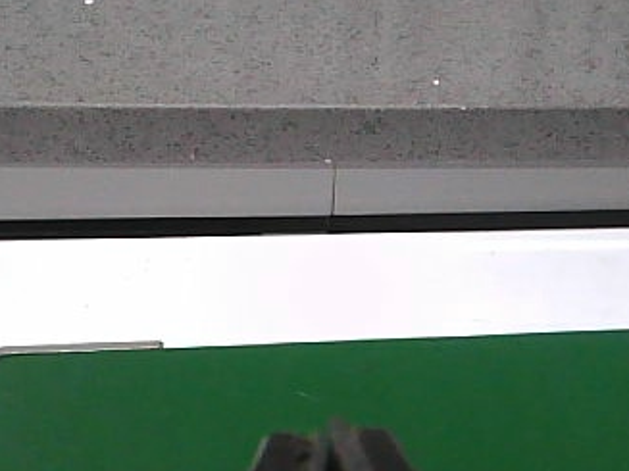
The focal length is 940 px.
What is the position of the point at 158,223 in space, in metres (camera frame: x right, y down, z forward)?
(-0.102, -0.007, 0.617)

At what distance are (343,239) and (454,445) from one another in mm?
248

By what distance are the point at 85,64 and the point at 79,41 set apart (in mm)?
32

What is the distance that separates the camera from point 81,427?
389 mm

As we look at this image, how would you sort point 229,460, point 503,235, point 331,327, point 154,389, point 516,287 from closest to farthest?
point 229,460 → point 154,389 → point 331,327 → point 516,287 → point 503,235

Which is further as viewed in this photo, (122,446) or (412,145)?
(412,145)

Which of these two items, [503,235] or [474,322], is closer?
[474,322]

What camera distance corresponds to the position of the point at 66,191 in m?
0.593

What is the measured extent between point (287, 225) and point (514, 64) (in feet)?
0.595

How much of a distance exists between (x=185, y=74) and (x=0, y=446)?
11.08 inches

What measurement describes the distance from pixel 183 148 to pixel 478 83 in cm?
18.8

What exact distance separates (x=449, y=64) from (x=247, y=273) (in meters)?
0.189

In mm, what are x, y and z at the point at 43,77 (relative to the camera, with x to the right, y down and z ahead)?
(-163, -94, 574)

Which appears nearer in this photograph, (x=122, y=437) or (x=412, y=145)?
(x=122, y=437)

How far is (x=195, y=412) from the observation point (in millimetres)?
399

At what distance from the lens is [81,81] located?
0.574 m

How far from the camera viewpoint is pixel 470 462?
15.12 inches

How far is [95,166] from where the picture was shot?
0.581 metres

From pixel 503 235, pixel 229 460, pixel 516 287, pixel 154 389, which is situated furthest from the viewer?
pixel 503 235

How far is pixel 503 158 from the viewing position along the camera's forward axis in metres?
0.601

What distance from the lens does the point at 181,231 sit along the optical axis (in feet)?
2.030

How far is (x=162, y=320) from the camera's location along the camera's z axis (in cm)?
54.8

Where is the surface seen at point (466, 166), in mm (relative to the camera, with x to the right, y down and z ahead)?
(97, -44, 604)
